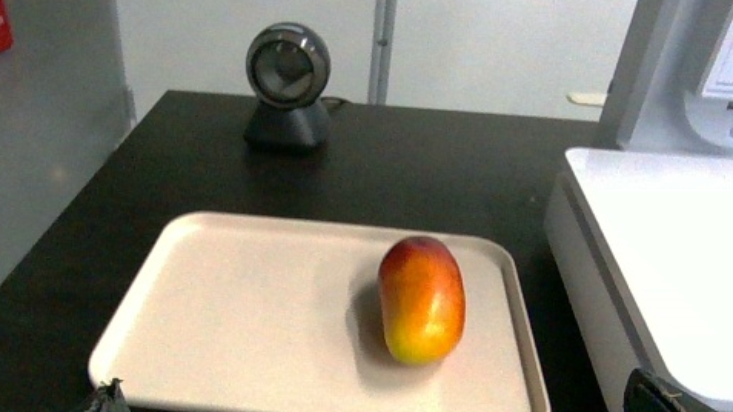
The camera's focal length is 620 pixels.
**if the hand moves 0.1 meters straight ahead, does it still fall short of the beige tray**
Yes

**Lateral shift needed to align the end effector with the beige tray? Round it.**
0.06 meters left

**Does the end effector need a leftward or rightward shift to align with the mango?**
Right

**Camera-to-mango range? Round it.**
0.42 meters

